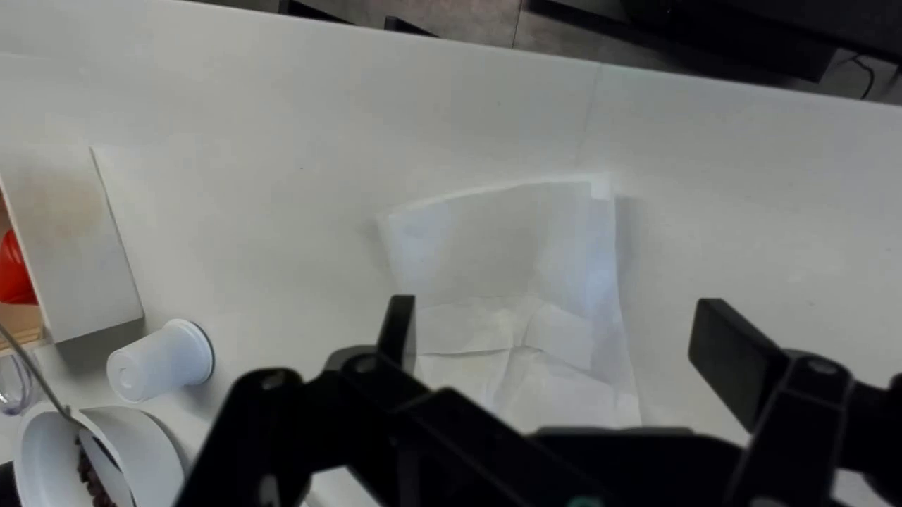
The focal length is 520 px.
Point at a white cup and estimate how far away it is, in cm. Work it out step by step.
Pixel: (161, 363)
Opposite edges: (150, 334), (168, 391)
Apparent span = √((168 - 150)² + (391 - 334)²) = 60 px
True span ≈ 3.9 cm
Depth = focal length · true span / apparent span = 520 · 3.9 / 60 = 33.8 cm
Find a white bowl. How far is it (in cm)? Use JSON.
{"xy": [123, 428], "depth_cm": 36.1}
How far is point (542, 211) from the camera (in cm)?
24.7
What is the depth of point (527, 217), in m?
0.25
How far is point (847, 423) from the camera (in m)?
0.09
